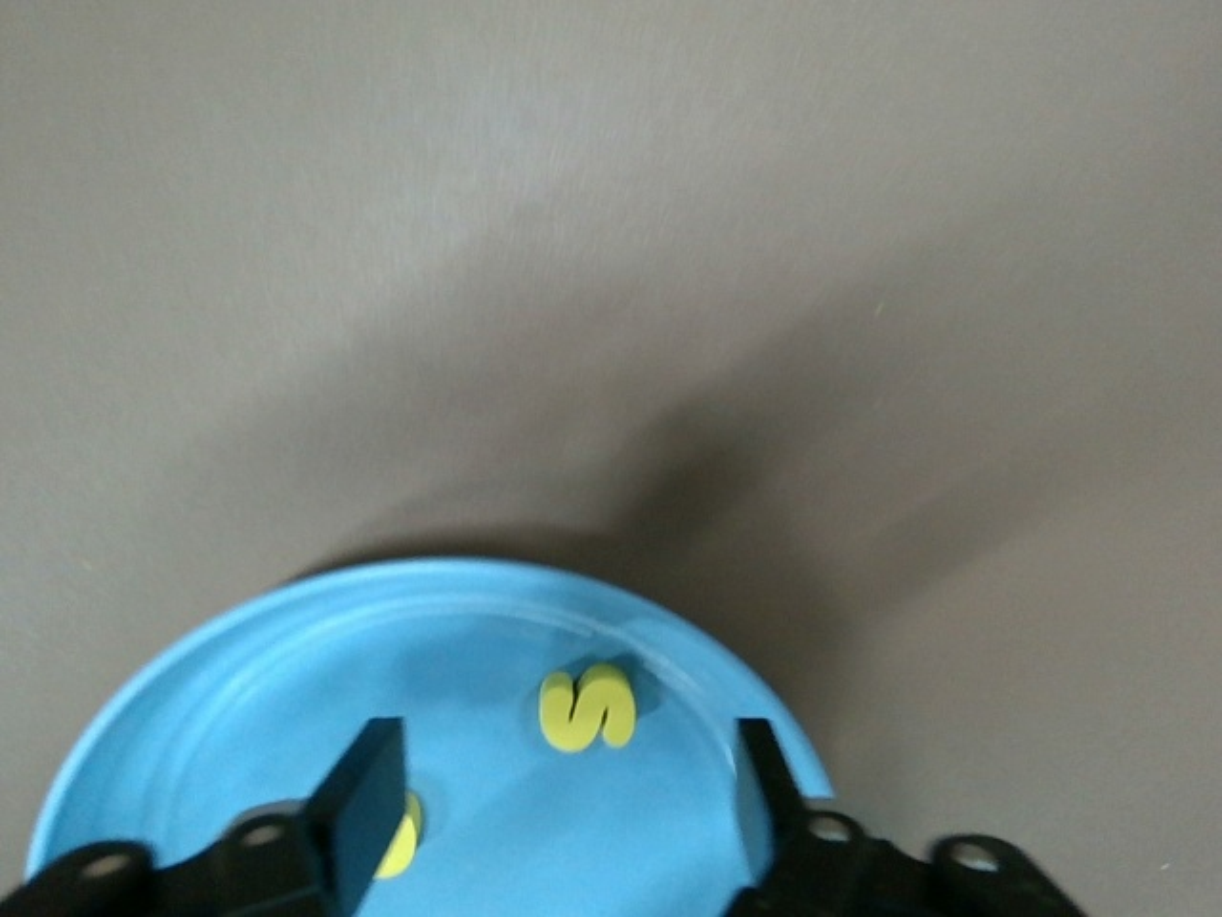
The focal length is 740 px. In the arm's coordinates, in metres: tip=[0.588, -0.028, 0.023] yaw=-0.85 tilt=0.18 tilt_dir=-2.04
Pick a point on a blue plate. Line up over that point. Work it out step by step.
Blue plate: at (230, 669)
Spot straight below the gripper: (569, 691)
Error right in the image ≈ -0.080 m
Error up in the image ≈ 0.014 m
Image right, in the arm's axes = (cos(yaw), sin(yaw)) = (cos(-0.85), sin(-0.85)) = (0.660, -0.751)
Image up, in the arm's axes = (-sin(yaw), cos(yaw)) = (0.751, 0.660)
Move = error right · image right + error up · image up = -0.080 · (0.660, -0.751) + 0.014 · (0.751, 0.660) = (-0.042, 0.069) m
Goal = tip + move = (0.588, -0.028) + (-0.042, 0.069) = (0.546, 0.041) m
Length of the move = √((-0.042)² + 0.069²) = 0.081 m
Lined up to begin with (within 0.02 m)? 0.081 ≥ 0.02, so no
